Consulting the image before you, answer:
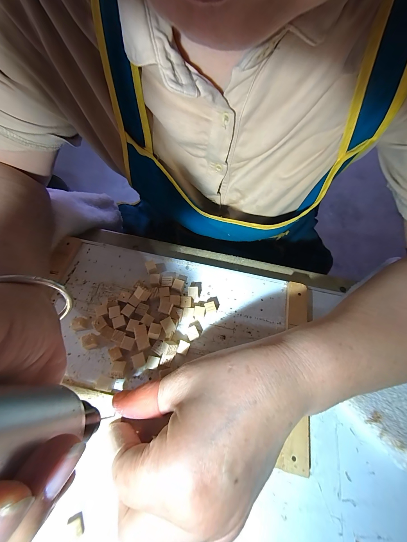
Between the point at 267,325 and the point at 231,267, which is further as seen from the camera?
the point at 231,267

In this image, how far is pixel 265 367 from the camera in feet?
0.408

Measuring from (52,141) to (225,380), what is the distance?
27.1cm

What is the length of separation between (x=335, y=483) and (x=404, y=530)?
4.6 cm

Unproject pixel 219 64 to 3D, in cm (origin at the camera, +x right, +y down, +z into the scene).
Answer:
(1.1, -14.3, 15.1)

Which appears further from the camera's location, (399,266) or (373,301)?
(399,266)

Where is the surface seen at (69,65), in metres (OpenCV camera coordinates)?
(-0.104, -0.160, 0.169)

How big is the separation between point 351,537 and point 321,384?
118mm

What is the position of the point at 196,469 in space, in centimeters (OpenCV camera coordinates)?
(-0.3, 8.8, 9.6)

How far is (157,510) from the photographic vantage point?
96 millimetres

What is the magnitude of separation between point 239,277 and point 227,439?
155 mm

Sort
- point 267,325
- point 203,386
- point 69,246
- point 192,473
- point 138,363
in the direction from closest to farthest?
point 192,473, point 203,386, point 138,363, point 267,325, point 69,246

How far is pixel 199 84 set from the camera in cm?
14.3

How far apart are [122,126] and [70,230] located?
0.127 m

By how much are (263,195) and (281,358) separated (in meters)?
0.160

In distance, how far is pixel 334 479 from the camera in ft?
0.525

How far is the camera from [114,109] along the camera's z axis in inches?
7.43

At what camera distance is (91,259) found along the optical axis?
0.797 feet

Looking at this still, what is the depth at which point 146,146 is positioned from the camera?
0.682ft

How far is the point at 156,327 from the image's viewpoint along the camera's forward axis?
0.632ft

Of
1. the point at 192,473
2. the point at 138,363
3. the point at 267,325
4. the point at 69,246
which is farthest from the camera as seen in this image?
the point at 69,246

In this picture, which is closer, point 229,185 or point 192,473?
point 192,473

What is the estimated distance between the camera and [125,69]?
0.163 meters
